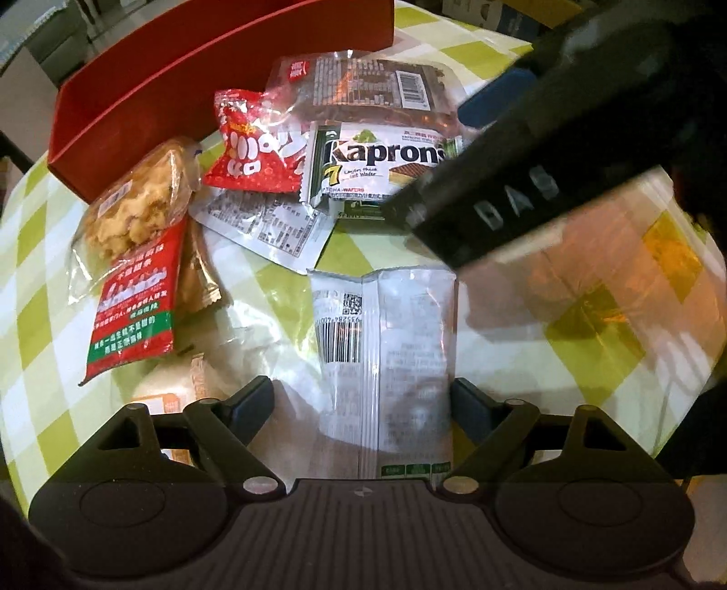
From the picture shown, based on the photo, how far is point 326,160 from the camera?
150 millimetres

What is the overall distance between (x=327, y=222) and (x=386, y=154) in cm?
4.6

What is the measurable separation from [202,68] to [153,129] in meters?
0.053

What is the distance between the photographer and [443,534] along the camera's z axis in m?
0.046

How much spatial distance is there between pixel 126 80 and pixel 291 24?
0.739ft

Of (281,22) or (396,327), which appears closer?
(396,327)

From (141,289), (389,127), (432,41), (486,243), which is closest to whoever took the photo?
(486,243)

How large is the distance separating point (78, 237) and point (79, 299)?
6.0 cm

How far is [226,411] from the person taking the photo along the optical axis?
9.8 centimetres

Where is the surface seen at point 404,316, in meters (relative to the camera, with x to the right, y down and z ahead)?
(0.017, 0.004, 0.141)

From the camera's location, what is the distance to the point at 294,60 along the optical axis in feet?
0.580

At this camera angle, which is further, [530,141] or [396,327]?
[396,327]

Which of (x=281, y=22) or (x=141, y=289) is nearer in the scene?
(x=141, y=289)

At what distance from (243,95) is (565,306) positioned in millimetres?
218

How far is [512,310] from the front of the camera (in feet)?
0.504

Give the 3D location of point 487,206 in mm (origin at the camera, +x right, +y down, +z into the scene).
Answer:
(33, -27, 84)

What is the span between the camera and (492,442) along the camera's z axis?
0.246 ft

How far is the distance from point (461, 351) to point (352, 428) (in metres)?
0.060

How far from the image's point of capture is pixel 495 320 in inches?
6.02

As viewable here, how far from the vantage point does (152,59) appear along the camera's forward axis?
0.238m

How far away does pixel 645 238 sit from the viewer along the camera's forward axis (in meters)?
0.158

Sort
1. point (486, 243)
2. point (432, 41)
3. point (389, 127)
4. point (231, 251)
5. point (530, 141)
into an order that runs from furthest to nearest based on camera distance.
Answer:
point (432, 41), point (231, 251), point (389, 127), point (486, 243), point (530, 141)

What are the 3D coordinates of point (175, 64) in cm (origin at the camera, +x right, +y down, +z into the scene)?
(-11.6, -15.0, 14.5)
